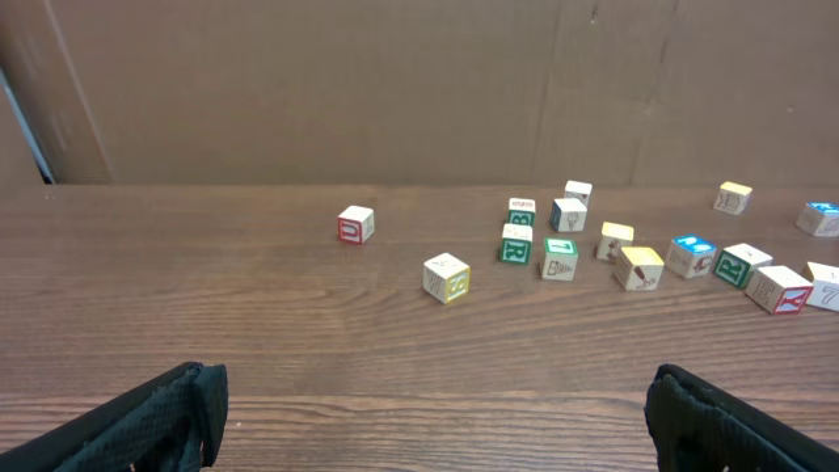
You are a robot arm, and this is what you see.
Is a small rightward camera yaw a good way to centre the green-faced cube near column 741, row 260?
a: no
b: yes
b
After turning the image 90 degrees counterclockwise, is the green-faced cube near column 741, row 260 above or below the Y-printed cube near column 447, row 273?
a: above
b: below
a
